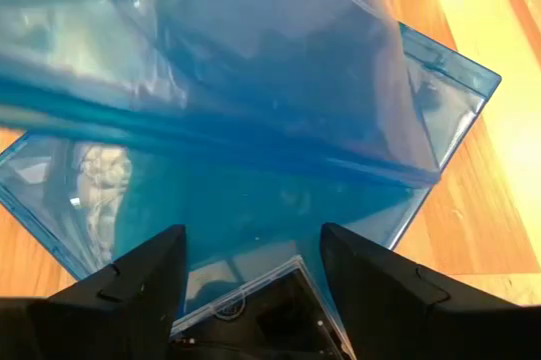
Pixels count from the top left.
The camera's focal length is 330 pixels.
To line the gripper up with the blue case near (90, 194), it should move 6.0 centimetres to the left and 1.1 centimetres up.
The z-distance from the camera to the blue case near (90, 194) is 11.9 centimetres.
